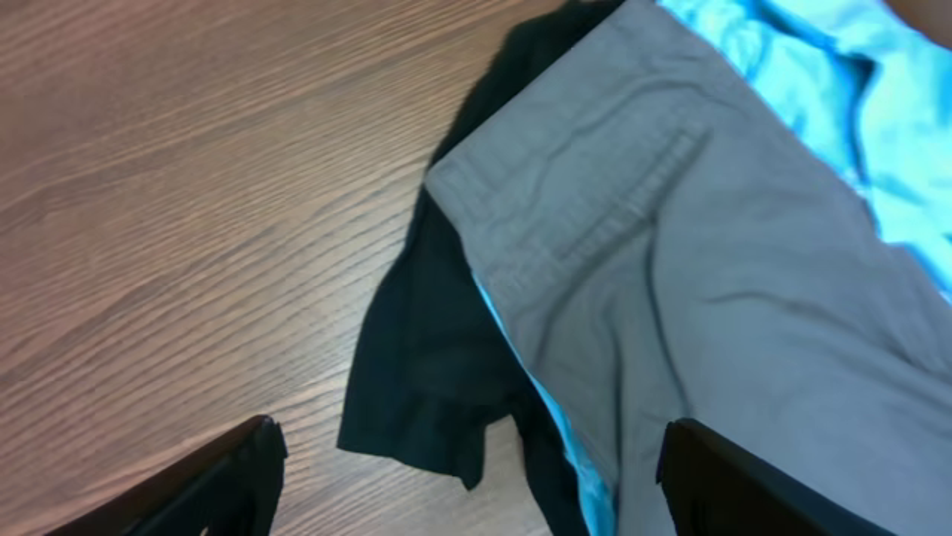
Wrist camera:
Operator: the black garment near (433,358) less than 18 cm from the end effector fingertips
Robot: no
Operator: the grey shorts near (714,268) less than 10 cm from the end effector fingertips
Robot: no
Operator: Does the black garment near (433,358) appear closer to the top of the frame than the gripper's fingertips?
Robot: yes
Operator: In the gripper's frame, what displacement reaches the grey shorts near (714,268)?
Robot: right by 16.1 cm / down by 6.4 cm / forward by 22.2 cm
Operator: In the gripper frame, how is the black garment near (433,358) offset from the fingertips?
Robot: left by 2.7 cm / down by 12.2 cm / forward by 20.0 cm
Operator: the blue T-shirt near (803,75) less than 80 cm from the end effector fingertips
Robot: yes
